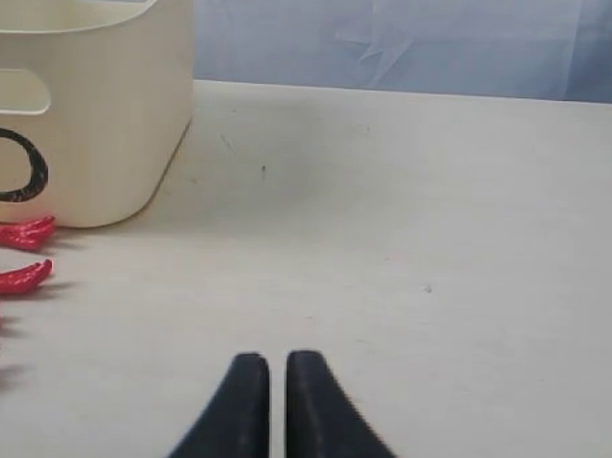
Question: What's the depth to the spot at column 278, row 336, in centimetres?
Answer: 37.3 centimetres

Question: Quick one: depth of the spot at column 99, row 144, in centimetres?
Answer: 40.3 centimetres

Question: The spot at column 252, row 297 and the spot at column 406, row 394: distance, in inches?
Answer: 4.4 inches

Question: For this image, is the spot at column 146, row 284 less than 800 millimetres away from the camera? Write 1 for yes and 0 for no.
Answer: 1

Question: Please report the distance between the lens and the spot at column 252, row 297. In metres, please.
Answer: 0.400 metres

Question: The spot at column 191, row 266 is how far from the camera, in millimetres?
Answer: 422 millimetres

